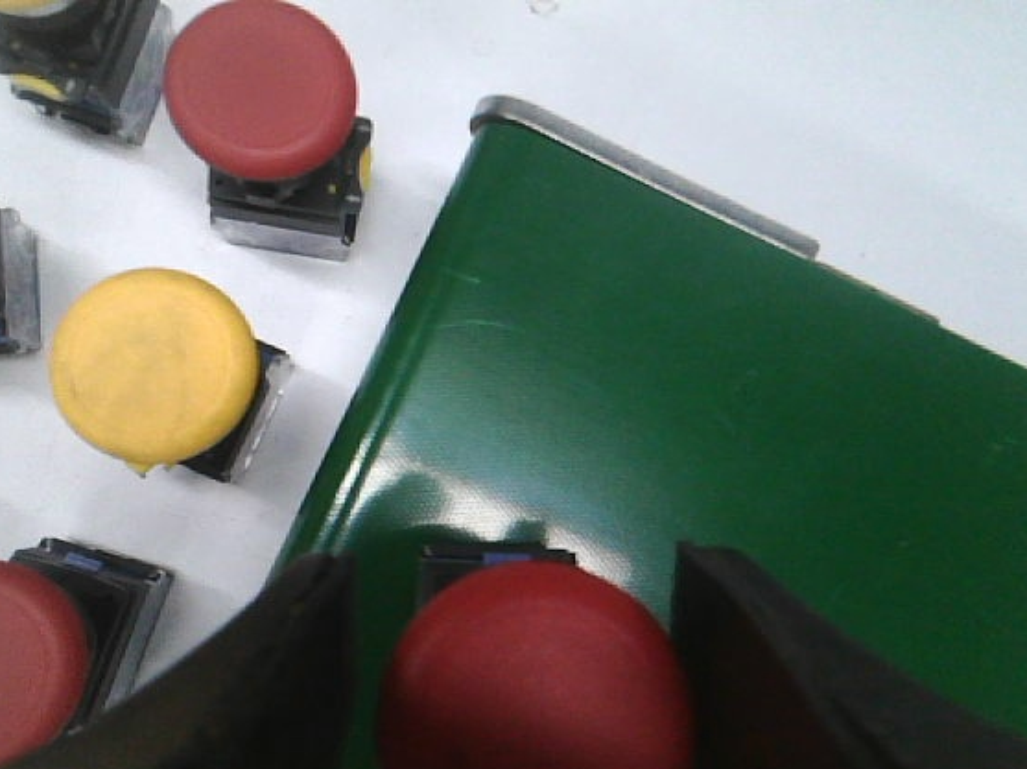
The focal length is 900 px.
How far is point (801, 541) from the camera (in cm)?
19.4
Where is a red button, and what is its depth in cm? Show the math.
Location: (259, 82)
Edge pixels: (165, 90), (354, 90)
Size in the image = 354 - 165 = 189 px
Physical size: about 3.7 cm
Depth = focal length * physical size / size in the image = 900 * 3.7 / 189 = 17.6 cm
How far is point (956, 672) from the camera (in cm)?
19.6
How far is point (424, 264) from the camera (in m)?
0.20
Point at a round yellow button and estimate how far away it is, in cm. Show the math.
Location: (155, 367)
Edge pixels: (83, 295), (224, 436)
Size in the image = sqrt((224 - 83)^2 + (436 - 295)^2) = 199 px
Physical size: about 3.8 cm
Depth = focal length * physical size / size in the image = 900 * 3.8 / 199 = 17.2 cm
